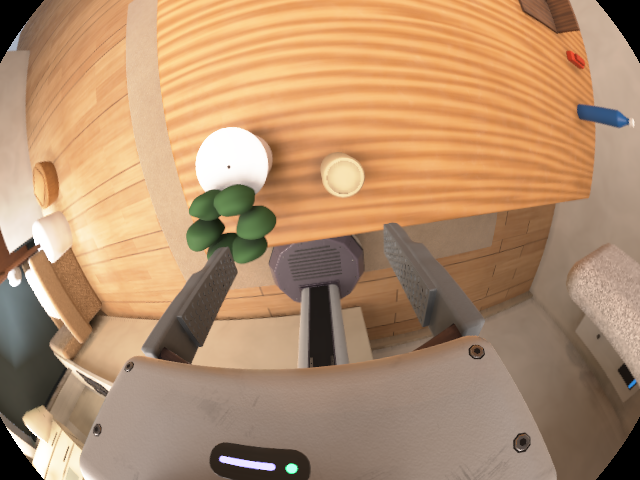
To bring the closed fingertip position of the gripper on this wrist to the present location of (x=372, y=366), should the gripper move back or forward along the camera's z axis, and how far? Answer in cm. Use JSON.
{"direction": "back", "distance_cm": 10.4}

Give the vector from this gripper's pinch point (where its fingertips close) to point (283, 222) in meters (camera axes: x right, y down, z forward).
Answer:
(-0.077, -0.048, 0.370)

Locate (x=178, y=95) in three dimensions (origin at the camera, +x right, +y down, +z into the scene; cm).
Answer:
(-33.0, -33.7, 36.1)

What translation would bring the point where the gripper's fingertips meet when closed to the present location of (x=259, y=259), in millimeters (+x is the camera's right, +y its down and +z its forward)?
(-384, 120, 1249)

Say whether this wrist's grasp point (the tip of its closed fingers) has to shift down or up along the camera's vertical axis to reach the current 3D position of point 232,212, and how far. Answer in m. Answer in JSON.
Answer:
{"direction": "up", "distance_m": 0.047}

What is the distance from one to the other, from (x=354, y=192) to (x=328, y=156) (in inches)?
4.00

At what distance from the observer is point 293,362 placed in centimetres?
120.5

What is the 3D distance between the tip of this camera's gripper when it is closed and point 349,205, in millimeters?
374

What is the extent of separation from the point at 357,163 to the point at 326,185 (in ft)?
0.217

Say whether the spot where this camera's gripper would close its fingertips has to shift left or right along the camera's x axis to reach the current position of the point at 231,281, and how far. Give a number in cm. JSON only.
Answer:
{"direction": "left", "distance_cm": 5.1}

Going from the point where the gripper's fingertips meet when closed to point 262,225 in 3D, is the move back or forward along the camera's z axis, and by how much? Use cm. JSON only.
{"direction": "forward", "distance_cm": 18.0}

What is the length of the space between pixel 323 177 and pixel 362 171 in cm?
6.9

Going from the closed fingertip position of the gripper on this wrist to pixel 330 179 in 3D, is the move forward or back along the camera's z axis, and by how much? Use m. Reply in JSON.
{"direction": "forward", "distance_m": 0.229}

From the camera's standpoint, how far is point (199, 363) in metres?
1.218

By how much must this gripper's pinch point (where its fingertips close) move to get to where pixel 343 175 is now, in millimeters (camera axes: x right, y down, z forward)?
(51, -119, 226)

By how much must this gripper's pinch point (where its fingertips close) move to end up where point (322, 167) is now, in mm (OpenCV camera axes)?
(14, -143, 252)

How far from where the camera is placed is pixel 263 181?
0.363m

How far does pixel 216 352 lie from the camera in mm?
1310

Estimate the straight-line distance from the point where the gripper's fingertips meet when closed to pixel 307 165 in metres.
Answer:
0.355

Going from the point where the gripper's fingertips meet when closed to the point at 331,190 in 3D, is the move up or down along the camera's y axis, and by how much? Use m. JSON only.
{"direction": "up", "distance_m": 0.093}
